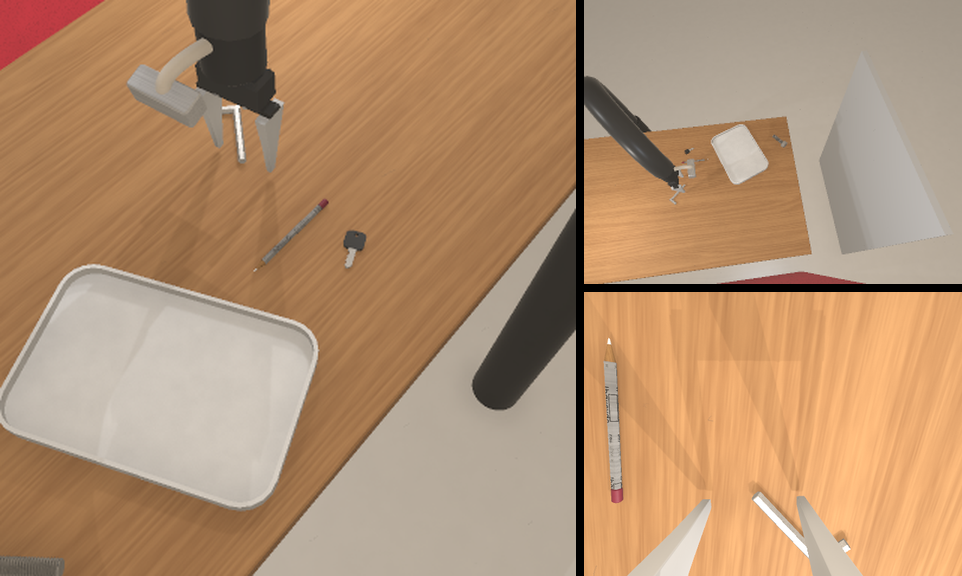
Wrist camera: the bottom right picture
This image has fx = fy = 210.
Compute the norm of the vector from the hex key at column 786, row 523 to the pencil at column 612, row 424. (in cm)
Best guess: 14.1 centimetres.

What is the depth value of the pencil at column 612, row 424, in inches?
5.5 inches or so.

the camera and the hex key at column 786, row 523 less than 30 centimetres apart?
yes

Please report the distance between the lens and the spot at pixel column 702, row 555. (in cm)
It's about 16.8 centimetres away.

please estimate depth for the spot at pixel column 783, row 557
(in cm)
The spot at pixel column 783, row 557 sits about 17.0 centimetres away.

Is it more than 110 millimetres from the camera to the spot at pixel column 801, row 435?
yes

